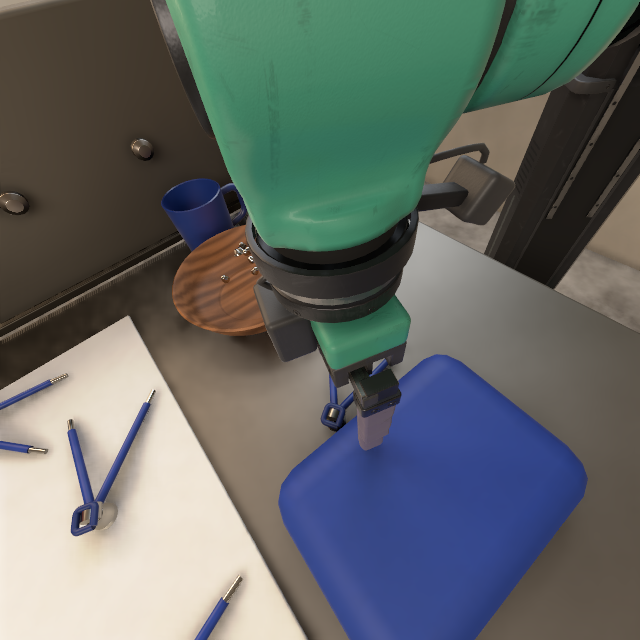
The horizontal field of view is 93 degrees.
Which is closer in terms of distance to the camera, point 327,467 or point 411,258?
point 327,467

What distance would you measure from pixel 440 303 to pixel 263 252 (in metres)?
0.338

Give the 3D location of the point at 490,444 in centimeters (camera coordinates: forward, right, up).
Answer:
(24.0, 13.4, -9.8)

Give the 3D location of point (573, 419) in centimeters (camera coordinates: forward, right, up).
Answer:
(29.9, 24.9, -9.8)

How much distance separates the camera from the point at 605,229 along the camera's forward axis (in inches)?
51.77

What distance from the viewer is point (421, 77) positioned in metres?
0.064

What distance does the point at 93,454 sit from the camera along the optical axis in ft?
1.072

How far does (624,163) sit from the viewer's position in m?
0.534

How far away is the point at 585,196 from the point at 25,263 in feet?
3.145

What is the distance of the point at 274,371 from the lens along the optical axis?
36.8 centimetres

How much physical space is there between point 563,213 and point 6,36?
88.0cm

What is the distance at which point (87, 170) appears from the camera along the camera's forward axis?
414 mm

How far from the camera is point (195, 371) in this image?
38.1cm

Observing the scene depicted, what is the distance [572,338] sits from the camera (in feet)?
1.147

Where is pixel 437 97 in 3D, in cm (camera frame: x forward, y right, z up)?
(6.9, 2.7, 5.1)

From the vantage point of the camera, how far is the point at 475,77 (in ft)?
0.221

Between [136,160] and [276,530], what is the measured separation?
1.664 ft

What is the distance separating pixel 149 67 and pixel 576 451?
0.651m

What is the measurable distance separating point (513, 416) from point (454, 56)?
0.879 ft

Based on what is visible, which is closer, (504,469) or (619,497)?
(504,469)

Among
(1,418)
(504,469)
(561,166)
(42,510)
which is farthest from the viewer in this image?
(561,166)

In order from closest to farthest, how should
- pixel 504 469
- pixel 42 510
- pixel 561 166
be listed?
1. pixel 504 469
2. pixel 42 510
3. pixel 561 166

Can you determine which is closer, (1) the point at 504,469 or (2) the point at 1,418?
(1) the point at 504,469
